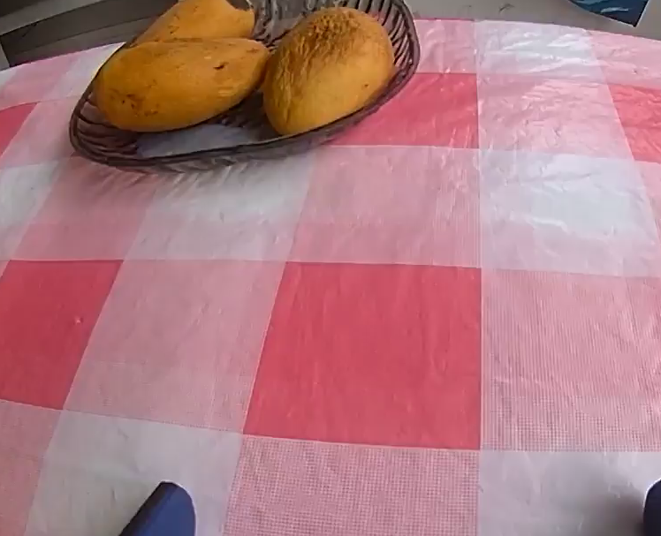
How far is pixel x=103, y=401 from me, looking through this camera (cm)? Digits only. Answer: 13.3
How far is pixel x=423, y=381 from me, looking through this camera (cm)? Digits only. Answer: 12.4
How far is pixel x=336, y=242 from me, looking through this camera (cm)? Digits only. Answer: 15.8
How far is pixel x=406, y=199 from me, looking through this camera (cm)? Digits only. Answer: 16.6
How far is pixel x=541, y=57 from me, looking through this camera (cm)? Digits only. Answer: 21.7
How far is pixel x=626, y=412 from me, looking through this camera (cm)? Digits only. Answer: 10.9
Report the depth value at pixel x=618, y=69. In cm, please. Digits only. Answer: 20.8
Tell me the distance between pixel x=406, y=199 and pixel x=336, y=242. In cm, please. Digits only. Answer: 2.7
